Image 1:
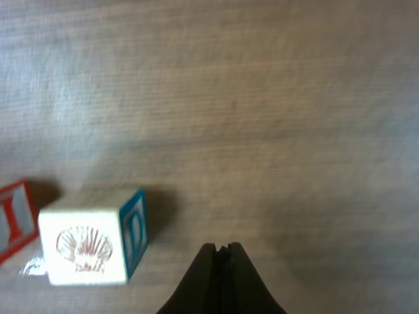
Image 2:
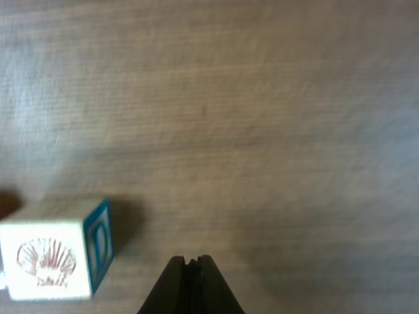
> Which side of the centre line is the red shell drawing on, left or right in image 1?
Left
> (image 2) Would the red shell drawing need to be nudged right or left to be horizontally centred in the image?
Right
